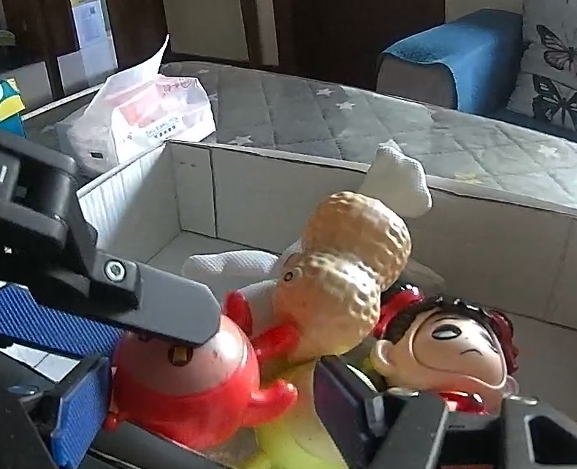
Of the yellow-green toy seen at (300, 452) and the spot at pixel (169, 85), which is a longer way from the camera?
The spot at pixel (169, 85).
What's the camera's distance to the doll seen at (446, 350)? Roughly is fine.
Around 197 millimetres.
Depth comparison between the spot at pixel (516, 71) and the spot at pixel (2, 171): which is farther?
The spot at pixel (516, 71).
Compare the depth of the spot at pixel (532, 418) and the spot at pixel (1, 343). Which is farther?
The spot at pixel (1, 343).
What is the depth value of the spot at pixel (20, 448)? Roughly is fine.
Around 68 millimetres.
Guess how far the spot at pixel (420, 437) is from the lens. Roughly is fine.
Around 82 millimetres.
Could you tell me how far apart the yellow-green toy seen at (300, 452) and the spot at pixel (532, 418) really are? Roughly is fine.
Around 107 millimetres.
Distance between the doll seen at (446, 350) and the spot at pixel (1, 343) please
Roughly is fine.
Around 159 millimetres.
